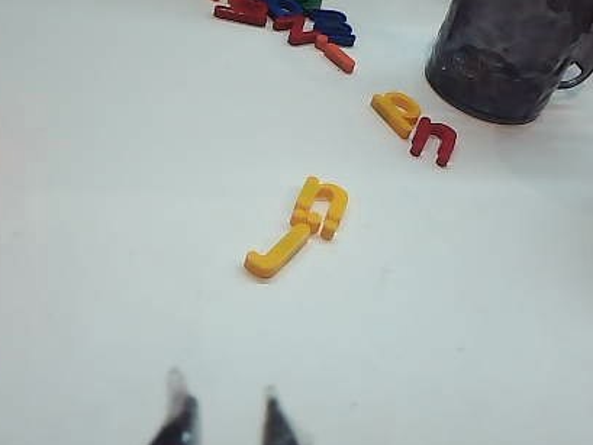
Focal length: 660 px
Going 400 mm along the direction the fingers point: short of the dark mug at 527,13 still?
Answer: no
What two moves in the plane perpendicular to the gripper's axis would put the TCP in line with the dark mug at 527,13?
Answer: Aligning the claw with the dark mug at 527,13 in the gripper's frame takes 12.3 cm to the right and 3.4 cm down.
